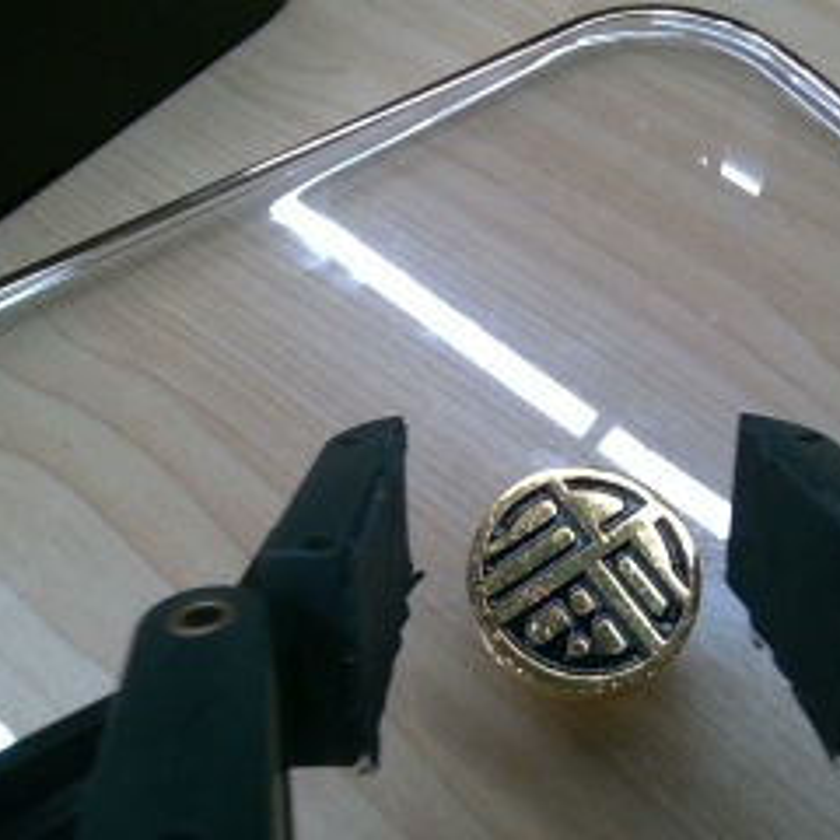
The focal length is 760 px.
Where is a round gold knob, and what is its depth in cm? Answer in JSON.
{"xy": [582, 568], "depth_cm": 10.8}
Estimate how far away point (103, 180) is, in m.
0.188
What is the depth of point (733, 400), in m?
0.152
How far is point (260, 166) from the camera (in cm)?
18.8
